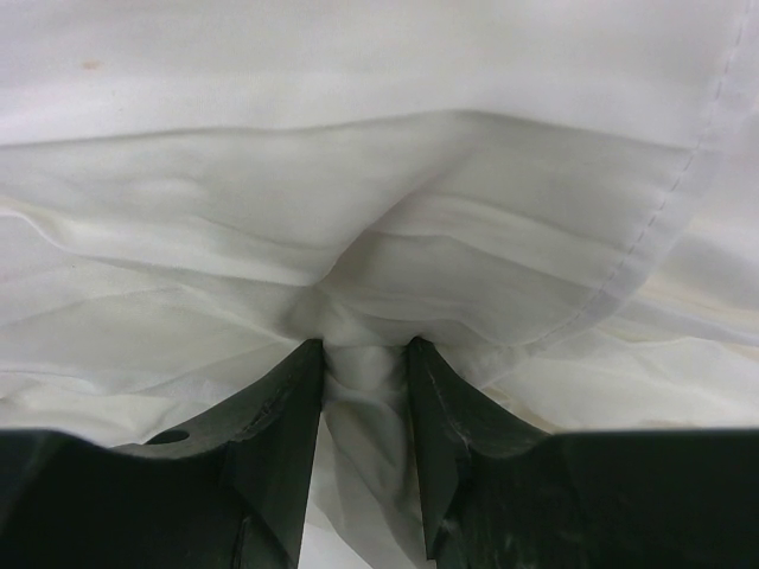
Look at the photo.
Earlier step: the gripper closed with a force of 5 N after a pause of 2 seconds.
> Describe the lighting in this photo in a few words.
Soft and slightly dim, with gentle shadows
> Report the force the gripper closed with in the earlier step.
5 N
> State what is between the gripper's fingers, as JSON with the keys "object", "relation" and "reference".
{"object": "white fabric", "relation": "between", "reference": "gripper fingers"}
> Is the point at column 380, row 213 less than 0.023m away from the gripper tips or not?
No
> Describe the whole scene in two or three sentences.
Creased white cloth fills nearly the whole view, with a curved line of stitching on the right and a small brownish mark near the top left. Two dark gripper fingers reach in from the bottom, with a bunched fold of the cloth between them.
